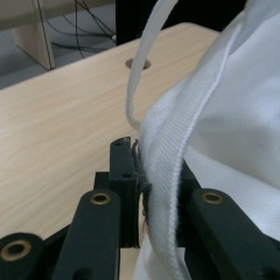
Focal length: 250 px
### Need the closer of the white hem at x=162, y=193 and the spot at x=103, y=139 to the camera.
the white hem at x=162, y=193

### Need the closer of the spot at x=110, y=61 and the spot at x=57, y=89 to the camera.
the spot at x=57, y=89

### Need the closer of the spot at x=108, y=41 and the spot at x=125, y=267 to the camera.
the spot at x=125, y=267

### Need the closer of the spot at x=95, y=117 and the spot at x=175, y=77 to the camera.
the spot at x=95, y=117

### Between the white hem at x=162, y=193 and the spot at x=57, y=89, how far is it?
0.392 meters

